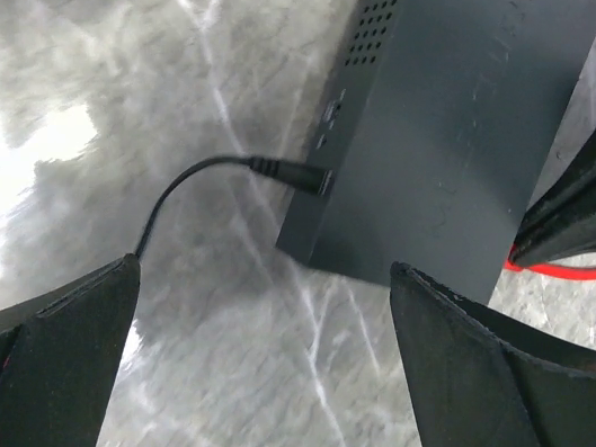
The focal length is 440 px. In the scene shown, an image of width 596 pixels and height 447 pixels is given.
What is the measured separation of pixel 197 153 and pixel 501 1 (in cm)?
13.0

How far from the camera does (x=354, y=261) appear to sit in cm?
16.6

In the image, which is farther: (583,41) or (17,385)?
(583,41)

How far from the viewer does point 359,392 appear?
216 mm

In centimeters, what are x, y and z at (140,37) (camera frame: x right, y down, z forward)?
(-5.6, -6.6, 15.3)

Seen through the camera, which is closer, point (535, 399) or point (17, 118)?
point (535, 399)

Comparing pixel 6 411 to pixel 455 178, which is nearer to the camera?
pixel 6 411

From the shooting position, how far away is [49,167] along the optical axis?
0.496 ft

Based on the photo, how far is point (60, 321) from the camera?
0.096 metres

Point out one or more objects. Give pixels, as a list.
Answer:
- black cord (210,161)

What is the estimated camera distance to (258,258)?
0.605ft

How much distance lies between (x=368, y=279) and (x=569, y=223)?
0.292 feet

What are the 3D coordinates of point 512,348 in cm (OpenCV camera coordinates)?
(3.7, 2.2, 7.9)

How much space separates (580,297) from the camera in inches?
10.03

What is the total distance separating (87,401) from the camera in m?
0.111

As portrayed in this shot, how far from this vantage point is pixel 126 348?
173 millimetres

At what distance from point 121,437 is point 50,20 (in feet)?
0.531

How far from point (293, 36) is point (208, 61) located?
0.115 ft
